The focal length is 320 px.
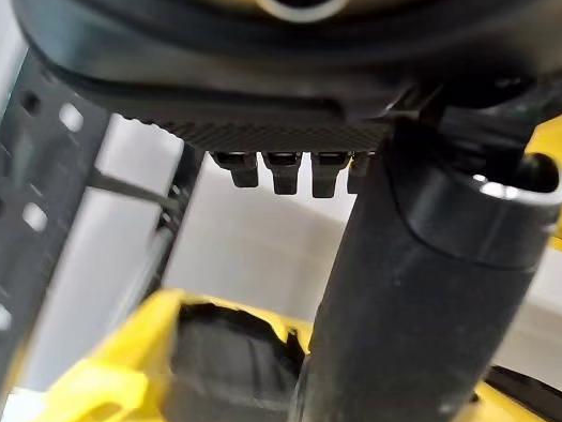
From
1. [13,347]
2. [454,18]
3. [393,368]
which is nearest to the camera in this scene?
[454,18]

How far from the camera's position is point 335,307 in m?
0.073

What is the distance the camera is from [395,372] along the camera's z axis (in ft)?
0.216

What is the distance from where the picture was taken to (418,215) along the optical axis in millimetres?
56

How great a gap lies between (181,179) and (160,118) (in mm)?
589

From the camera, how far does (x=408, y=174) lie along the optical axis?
58 mm

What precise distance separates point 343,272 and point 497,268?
3.0 centimetres

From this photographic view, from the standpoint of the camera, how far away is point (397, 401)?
0.068 m

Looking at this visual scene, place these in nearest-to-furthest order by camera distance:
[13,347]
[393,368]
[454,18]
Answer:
[454,18] < [393,368] < [13,347]

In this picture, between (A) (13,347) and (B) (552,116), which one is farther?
(A) (13,347)

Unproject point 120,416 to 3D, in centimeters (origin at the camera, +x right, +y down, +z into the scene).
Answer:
(-11.4, 14.7, 24.1)

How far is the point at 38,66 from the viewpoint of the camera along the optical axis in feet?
0.702

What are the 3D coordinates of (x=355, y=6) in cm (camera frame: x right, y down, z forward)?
(1.0, -2.9, 4.5)

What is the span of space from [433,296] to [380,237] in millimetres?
15

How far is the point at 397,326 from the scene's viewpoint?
6.3 cm

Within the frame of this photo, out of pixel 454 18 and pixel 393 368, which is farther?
pixel 393 368

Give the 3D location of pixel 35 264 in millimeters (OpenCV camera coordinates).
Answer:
(-146, 32, 208)

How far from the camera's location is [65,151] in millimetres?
212

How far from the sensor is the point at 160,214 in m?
0.614

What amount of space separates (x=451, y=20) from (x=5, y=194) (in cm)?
24.9

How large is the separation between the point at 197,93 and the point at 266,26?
18 millimetres

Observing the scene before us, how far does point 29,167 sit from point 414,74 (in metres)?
0.233
